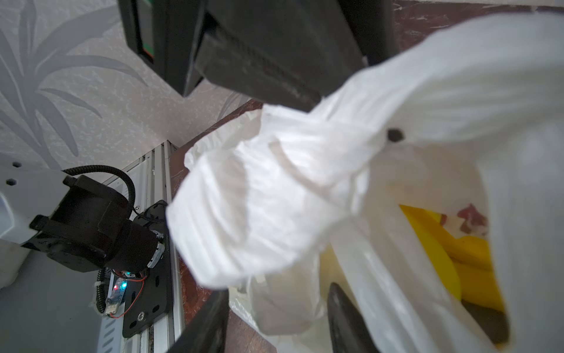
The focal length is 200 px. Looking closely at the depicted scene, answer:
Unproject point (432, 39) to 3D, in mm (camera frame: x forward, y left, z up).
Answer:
(43, -34, 28)

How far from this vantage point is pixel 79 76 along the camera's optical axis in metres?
0.408

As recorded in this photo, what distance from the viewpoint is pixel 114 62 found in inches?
16.41

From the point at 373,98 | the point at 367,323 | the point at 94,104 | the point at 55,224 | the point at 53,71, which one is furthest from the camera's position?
the point at 94,104

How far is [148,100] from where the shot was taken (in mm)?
480

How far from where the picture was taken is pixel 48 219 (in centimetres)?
20.2

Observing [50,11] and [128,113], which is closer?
[50,11]

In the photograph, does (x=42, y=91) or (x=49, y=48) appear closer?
(x=49, y=48)

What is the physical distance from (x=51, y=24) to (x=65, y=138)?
220mm

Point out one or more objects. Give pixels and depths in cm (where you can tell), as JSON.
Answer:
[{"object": "bunched white handle strip", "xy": [275, 189], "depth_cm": 4.6}, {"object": "yellow banana", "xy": [443, 253]}]

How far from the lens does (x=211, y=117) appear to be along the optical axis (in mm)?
562

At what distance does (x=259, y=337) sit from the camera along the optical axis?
20.8 centimetres

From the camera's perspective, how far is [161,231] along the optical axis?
1.119 ft

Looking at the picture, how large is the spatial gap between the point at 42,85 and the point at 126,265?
1.320ft

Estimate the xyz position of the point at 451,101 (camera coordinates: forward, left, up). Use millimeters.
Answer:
(43, -38, 15)

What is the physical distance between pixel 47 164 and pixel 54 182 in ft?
1.317

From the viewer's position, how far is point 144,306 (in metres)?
0.270

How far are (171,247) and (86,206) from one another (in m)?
0.130
